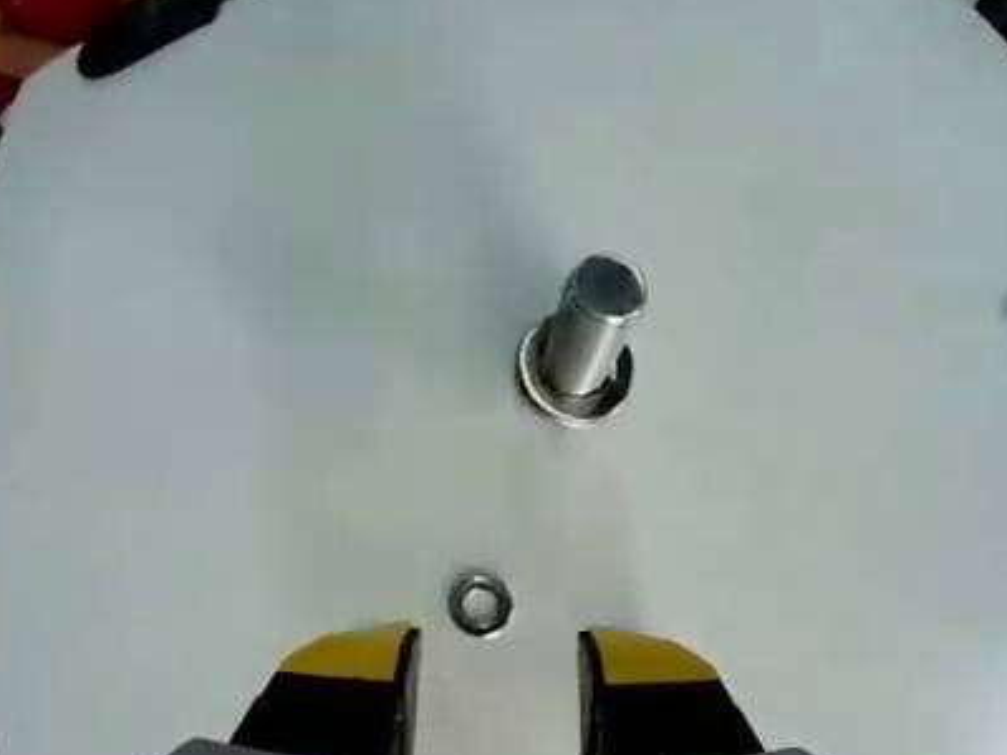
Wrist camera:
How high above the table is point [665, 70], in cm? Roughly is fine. 0
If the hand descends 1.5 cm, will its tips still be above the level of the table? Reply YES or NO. YES
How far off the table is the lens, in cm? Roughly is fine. 17
